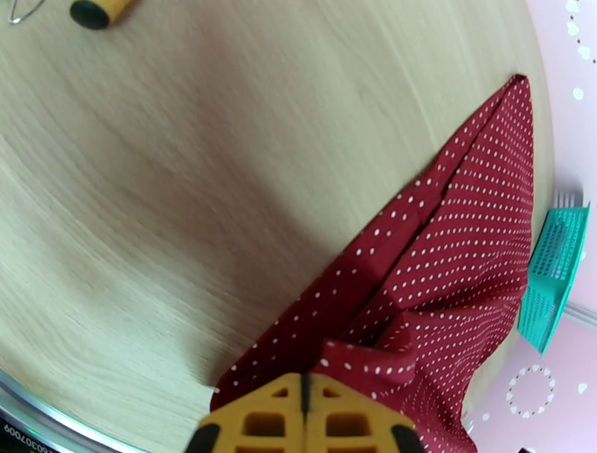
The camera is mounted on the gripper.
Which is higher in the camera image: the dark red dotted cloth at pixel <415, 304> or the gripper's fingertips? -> The dark red dotted cloth at pixel <415, 304>
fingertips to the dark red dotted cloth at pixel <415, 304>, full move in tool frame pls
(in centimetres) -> 8.3 cm right, 6.4 cm down, 11.3 cm forward
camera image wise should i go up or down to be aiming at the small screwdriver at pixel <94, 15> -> Up
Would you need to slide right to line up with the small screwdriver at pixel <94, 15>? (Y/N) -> N
